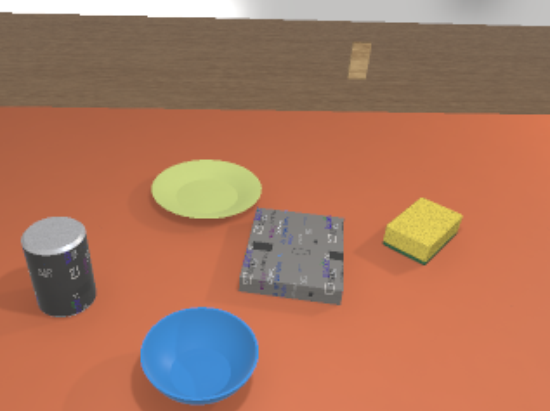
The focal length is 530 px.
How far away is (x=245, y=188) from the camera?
0.910 m

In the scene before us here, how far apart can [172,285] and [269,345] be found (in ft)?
0.543

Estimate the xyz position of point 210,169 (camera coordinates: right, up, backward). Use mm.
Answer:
(-118, 66, -950)

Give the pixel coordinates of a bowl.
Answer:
(200, 354)

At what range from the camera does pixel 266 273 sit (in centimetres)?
70.7

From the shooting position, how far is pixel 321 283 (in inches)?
27.48

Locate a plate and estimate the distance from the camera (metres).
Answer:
[207, 189], 0.910 metres

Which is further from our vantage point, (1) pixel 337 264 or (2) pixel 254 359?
(1) pixel 337 264

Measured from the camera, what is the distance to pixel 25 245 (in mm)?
595

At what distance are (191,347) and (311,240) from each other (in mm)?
247

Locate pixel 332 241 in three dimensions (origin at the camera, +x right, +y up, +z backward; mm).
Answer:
(82, -53, -774)

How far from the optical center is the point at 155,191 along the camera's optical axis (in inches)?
34.07

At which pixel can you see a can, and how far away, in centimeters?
(59,266), 60.1 centimeters

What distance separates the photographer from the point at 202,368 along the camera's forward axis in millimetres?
598

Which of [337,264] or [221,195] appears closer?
[337,264]

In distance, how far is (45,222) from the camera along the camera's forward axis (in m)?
0.630

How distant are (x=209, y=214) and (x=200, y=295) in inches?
7.06

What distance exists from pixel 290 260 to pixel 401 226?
18.7 cm

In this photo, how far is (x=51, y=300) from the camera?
628mm

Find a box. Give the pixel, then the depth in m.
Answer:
(295,257), 0.739 m
